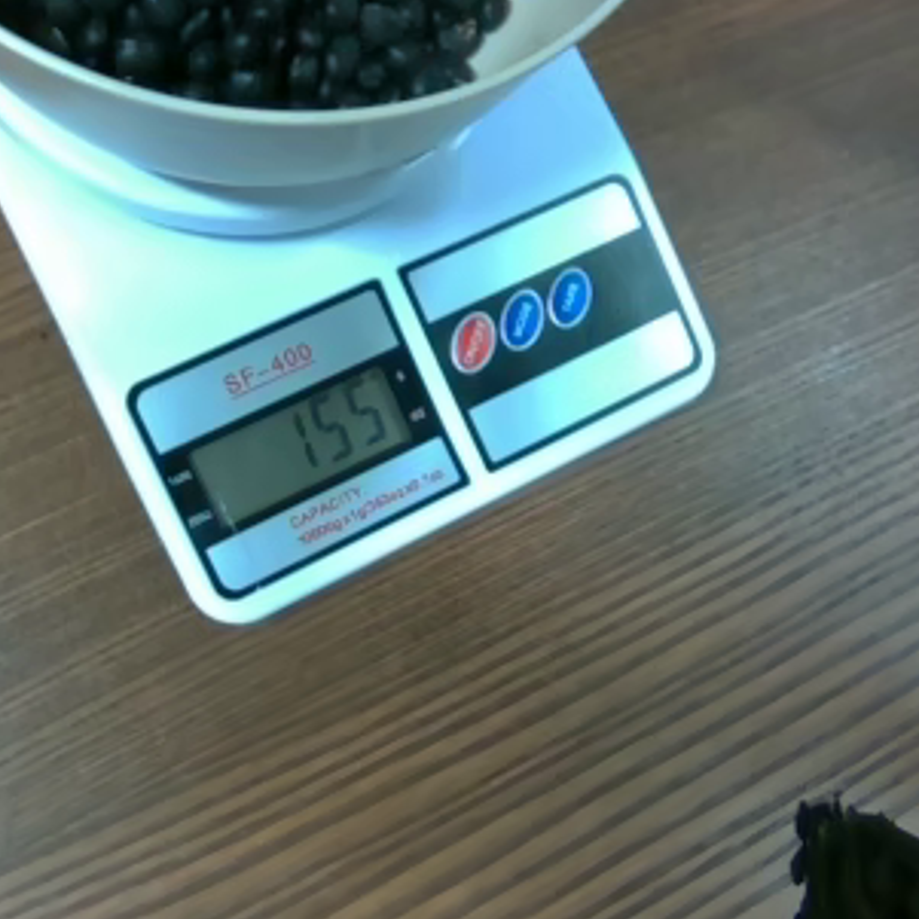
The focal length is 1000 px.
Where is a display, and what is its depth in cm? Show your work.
Position in the image: (337, 428)
Endpoints: (209, 492), (394, 399)
Span in the image = sqrt((394 - 209)^2 + (492 - 399)^2) = 207 px
Actual span: about 5.1 cm
Distance = focal length * actual span / span in the image = 1000 * 5.1 / 207 = 24.6 cm
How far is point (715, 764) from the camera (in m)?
0.269
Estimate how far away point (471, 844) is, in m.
0.255
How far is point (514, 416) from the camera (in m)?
0.251
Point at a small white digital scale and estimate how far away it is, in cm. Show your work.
Position in the image: (364, 367)
Endpoints: (62, 329), (587, 76)
Span in the image = sqrt((587 - 62)^2 + (329 - 76)^2) = 583 px
Actual span: about 14.9 cm
Distance = focal length * actual span / span in the image = 1000 * 14.9 / 583 = 25.6 cm
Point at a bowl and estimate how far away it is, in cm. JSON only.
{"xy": [233, 148], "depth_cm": 17.0}
